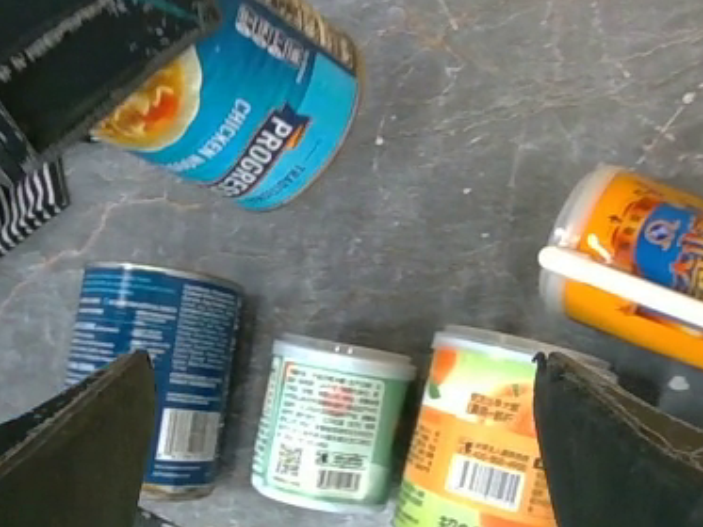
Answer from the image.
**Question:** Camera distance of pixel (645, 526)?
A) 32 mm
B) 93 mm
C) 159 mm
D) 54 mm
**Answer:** B) 93 mm

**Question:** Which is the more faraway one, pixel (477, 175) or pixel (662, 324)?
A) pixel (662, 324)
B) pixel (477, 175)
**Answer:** B) pixel (477, 175)

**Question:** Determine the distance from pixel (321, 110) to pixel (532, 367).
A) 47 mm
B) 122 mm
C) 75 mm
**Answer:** B) 122 mm

